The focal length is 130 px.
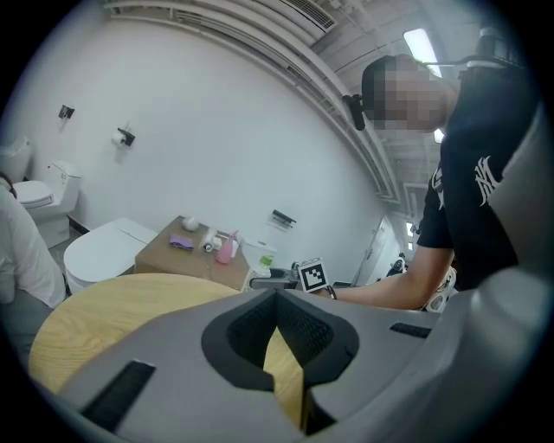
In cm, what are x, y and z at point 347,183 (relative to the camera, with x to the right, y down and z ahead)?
(111.8, -61.6, 186.2)

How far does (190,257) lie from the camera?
0.57 m

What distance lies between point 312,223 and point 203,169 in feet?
4.56

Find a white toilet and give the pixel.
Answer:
(104, 251)

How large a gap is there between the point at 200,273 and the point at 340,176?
78.64 inches

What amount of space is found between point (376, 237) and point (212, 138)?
3.90 metres

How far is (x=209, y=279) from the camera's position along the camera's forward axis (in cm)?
50.5

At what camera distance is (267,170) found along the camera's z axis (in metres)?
1.26

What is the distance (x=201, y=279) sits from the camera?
37.2 centimetres

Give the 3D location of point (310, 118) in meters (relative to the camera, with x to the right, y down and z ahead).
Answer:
(0.411, -1.274, 1.308)

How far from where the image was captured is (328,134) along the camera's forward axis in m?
1.48

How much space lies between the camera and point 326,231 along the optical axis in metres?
1.88

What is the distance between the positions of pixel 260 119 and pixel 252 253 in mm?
1286

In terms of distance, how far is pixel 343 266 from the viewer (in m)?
2.38

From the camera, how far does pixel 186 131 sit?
0.84m

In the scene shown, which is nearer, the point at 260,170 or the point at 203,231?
the point at 203,231

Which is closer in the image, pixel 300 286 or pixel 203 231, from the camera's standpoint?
pixel 300 286

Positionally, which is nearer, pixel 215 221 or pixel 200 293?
pixel 200 293
